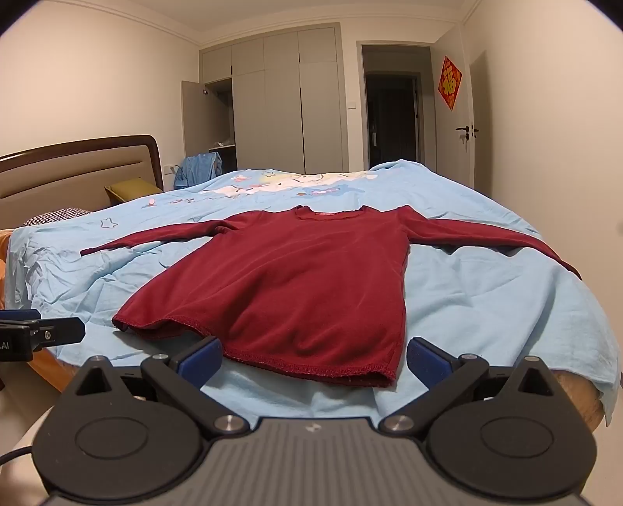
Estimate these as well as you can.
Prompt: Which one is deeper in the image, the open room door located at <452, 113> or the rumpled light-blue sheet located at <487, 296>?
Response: open room door

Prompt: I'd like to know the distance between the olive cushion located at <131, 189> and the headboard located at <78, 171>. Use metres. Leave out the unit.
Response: 0.45

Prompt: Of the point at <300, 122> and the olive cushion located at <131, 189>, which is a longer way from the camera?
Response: point at <300, 122>

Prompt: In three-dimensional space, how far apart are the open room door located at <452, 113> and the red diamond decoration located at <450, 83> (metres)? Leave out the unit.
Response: 0.31

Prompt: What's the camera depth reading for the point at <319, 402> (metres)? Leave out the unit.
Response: 0.23

